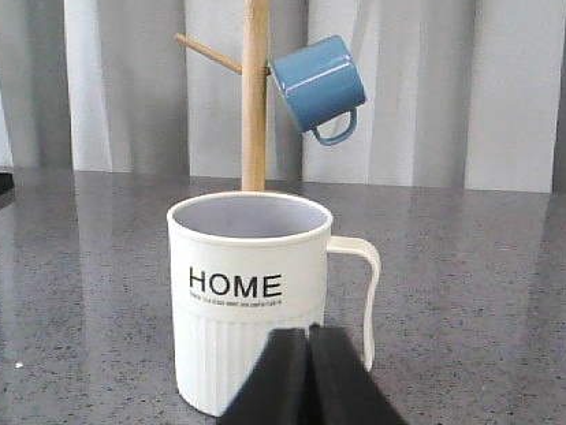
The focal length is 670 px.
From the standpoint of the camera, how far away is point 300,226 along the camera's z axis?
36.8 centimetres

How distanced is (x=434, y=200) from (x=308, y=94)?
0.709 feet

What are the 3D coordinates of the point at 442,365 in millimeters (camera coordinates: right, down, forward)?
(94, 90, 393)

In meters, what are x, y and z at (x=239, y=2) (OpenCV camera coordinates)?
(-0.044, -0.217, 0.699)

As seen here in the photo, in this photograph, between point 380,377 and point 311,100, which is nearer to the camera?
point 380,377

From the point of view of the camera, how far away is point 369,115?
743mm

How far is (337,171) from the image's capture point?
77.0 cm

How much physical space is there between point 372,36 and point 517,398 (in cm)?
45.1

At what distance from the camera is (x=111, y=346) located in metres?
0.41

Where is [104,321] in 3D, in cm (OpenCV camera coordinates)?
(-11.5, 7.0, 43.9)

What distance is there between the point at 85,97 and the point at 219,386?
0.53m

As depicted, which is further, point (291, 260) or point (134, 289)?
point (134, 289)

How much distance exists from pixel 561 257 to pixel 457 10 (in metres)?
0.30

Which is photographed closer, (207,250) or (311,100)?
(207,250)

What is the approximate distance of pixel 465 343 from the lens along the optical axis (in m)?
0.42

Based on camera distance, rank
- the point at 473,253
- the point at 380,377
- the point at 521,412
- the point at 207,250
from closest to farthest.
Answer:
the point at 207,250
the point at 521,412
the point at 380,377
the point at 473,253

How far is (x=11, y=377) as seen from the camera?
0.37 meters

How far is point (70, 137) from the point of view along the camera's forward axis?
0.82 meters

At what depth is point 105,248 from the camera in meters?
0.56

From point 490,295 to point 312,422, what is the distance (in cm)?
41.9

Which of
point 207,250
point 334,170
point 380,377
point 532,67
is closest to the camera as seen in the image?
point 207,250

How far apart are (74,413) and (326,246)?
15.2 cm

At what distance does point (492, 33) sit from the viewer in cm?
70.2
